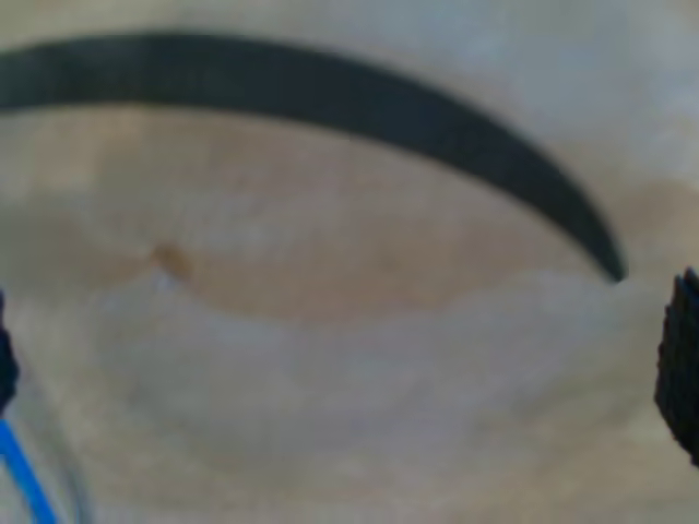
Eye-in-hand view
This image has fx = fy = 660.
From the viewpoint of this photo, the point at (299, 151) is 186 mm away.
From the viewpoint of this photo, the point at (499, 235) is 195 mm away.
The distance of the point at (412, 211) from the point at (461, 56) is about 45 mm.
